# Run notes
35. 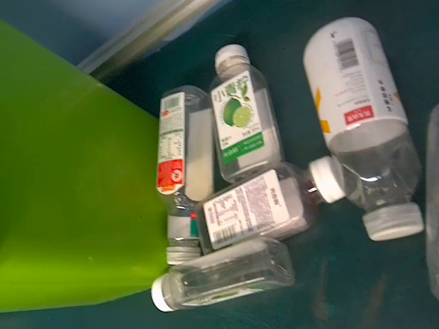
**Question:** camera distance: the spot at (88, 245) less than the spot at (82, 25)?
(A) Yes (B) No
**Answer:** A

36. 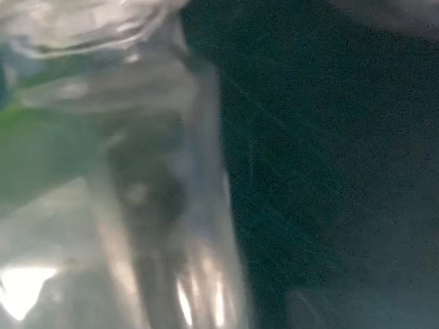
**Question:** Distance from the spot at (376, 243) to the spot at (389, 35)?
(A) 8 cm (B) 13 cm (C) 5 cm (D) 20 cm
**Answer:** C

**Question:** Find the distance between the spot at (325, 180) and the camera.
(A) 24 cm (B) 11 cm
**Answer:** B

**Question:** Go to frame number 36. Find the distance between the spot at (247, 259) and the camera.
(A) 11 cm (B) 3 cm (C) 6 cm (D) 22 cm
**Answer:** A

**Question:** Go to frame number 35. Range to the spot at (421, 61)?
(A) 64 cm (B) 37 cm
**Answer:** B

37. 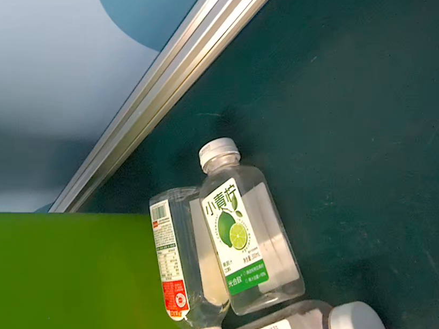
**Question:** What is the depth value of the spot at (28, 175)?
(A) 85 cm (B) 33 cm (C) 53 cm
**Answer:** C

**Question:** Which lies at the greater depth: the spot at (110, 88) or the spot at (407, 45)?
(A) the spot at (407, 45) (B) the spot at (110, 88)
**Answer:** B

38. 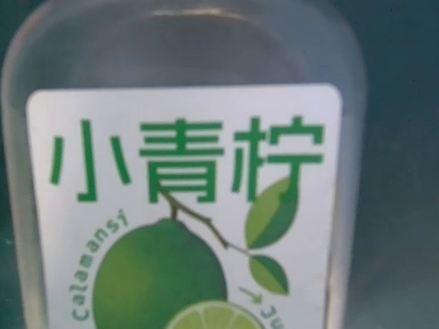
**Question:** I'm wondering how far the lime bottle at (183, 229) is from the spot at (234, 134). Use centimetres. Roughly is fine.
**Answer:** 2 cm.

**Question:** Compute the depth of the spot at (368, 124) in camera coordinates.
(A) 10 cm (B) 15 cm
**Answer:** A

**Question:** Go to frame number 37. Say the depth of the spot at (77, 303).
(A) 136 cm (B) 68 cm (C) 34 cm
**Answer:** C

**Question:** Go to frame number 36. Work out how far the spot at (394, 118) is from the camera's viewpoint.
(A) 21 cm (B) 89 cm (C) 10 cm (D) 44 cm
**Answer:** C

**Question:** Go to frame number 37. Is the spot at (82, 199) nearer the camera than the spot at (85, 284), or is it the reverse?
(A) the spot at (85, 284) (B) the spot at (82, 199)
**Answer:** A

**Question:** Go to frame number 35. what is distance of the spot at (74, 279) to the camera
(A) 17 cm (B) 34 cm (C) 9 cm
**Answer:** B

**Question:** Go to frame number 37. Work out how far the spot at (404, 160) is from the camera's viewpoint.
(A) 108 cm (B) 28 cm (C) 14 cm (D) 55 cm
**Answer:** B

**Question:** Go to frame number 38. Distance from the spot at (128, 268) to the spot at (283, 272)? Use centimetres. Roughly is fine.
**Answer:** 3 cm.

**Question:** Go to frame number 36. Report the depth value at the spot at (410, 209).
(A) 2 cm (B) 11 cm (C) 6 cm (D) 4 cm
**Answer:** B

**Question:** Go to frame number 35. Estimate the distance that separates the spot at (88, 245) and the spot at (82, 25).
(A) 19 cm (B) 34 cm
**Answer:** B

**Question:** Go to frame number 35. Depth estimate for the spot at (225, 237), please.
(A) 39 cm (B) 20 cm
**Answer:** A

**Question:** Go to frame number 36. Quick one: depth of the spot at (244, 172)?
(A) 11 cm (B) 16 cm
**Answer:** A

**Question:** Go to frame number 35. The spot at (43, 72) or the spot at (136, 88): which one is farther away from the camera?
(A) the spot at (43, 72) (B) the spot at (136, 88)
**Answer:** B

